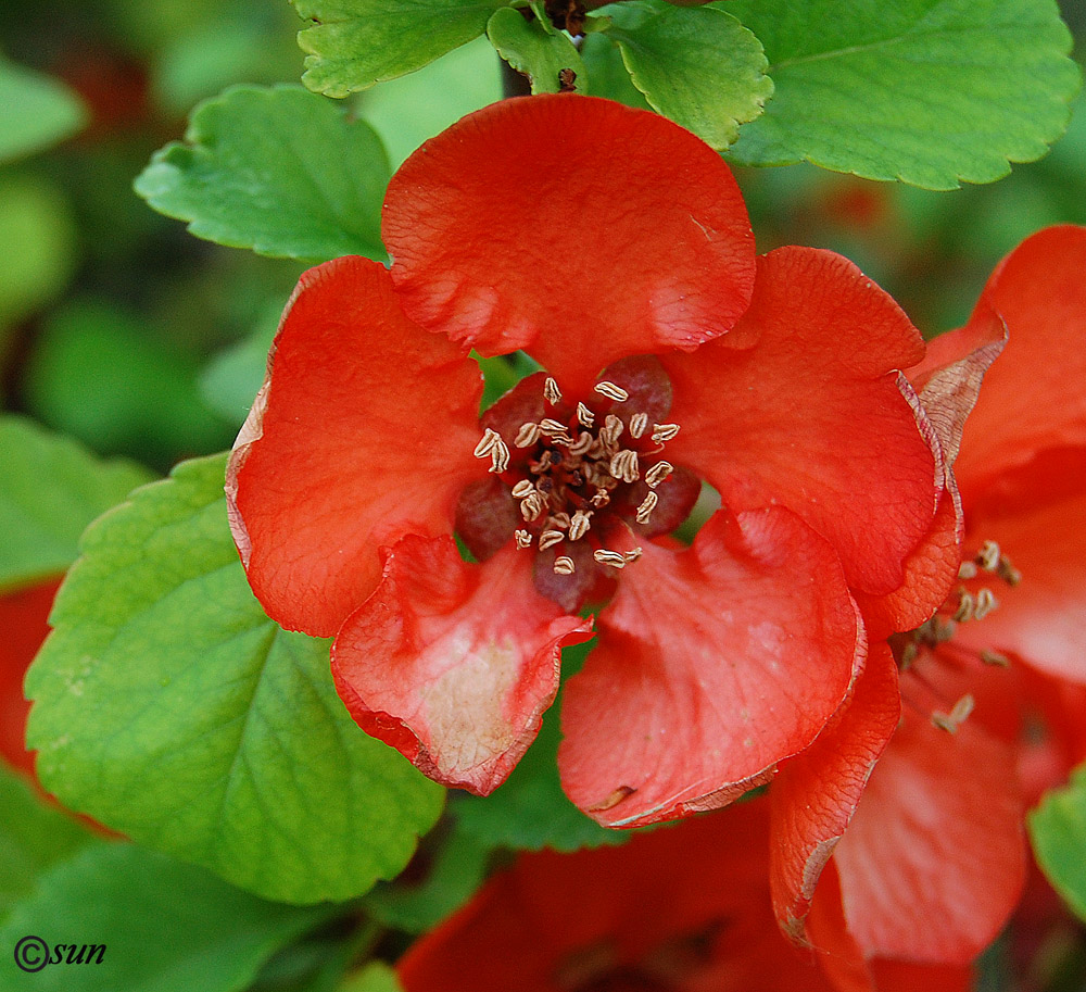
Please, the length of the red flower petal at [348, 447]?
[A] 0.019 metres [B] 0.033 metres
A
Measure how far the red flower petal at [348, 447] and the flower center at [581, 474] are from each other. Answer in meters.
0.019 metres.
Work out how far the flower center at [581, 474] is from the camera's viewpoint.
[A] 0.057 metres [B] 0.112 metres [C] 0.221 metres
B
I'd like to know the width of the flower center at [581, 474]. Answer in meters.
0.011 metres.
